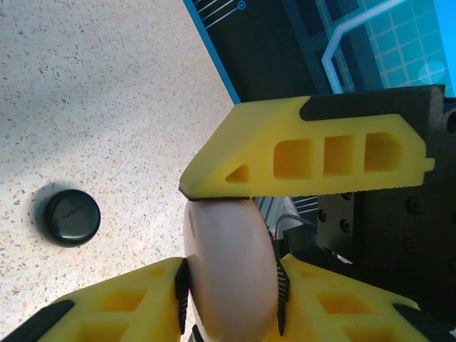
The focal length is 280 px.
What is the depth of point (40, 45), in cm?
26.7
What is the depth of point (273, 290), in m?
0.068
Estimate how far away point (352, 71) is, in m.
0.580
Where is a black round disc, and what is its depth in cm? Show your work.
Location: (72, 216)
Endpoints: (68, 190), (75, 246)
Size in pixels = √((75 - 68)² + (246 - 190)²) = 56 px
Real size ≈ 4.7 cm
Distance from the camera = focal length × real size / size in pixels = 280 × 4.7 / 56 = 23.5 cm
